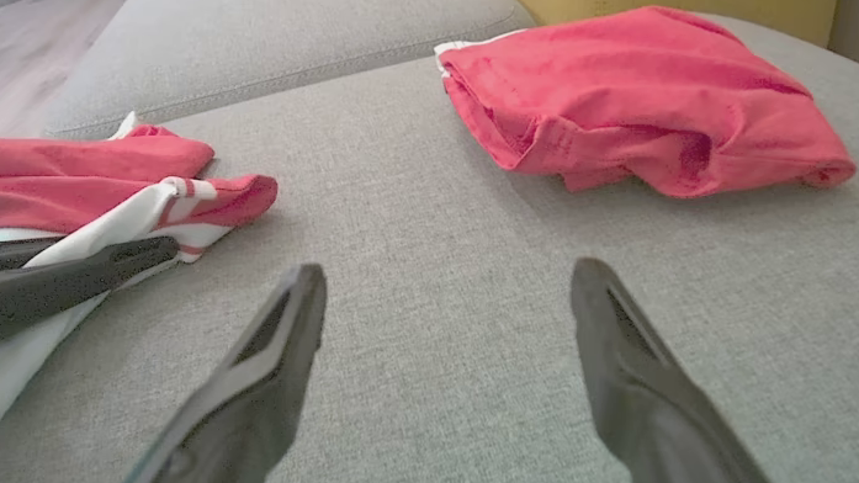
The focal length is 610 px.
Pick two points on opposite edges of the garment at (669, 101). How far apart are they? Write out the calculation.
Real span ≈ 16.3 cm
Edges: (461, 117), (808, 92)
Apparent span = sqrt((808 - 461)^2 + (117 - 92)^2) = 348 px
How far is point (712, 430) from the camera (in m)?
0.072
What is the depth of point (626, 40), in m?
0.317
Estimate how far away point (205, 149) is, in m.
0.324
